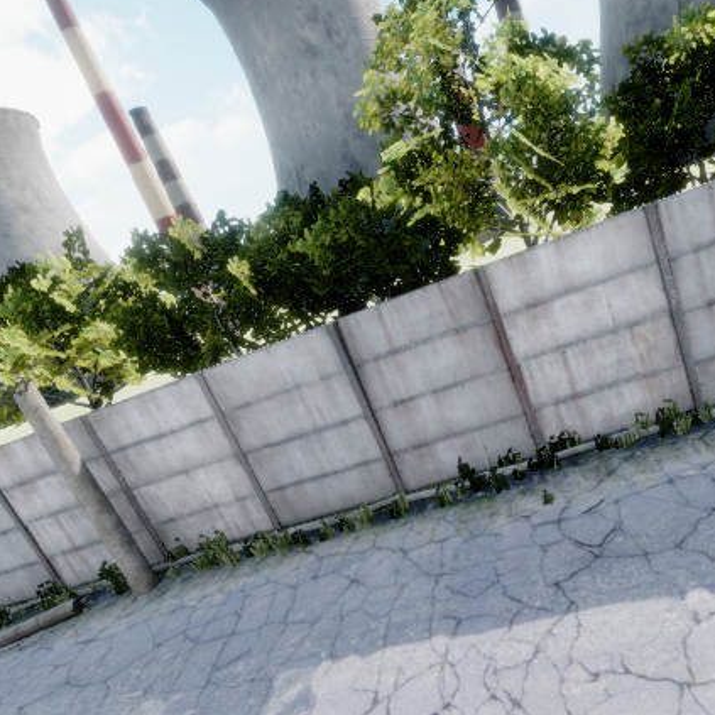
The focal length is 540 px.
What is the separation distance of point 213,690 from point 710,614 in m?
6.50

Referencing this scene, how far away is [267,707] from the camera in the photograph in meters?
6.77

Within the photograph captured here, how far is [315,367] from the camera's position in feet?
34.4

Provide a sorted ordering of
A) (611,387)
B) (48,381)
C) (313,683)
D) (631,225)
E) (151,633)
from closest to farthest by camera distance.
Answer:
(313,683) → (631,225) → (611,387) → (151,633) → (48,381)

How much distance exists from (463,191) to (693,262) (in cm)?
474

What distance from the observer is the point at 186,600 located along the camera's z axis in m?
10.5

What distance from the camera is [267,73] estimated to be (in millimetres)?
75232

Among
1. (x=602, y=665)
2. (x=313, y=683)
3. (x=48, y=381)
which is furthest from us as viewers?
(x=48, y=381)

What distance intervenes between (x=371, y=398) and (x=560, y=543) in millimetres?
4560

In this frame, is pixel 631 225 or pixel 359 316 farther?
pixel 359 316

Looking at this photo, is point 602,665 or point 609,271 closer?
point 602,665

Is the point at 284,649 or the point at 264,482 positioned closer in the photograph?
the point at 284,649

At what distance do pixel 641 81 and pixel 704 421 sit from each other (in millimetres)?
7040

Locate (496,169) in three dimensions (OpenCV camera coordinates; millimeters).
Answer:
(2622, -3451, 10004)

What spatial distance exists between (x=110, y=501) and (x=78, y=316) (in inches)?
276

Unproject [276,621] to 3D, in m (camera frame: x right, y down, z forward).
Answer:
(-1.23, 4.18, 8.51)

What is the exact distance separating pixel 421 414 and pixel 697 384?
500 cm

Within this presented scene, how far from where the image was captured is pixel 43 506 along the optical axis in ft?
42.7

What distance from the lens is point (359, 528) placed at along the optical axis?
10213 millimetres

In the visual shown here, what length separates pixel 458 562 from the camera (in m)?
7.87

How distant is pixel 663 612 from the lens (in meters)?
5.36

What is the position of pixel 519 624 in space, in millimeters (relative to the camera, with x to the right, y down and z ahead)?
(1981, 3245, 6151)

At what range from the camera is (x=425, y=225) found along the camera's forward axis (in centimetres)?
1191
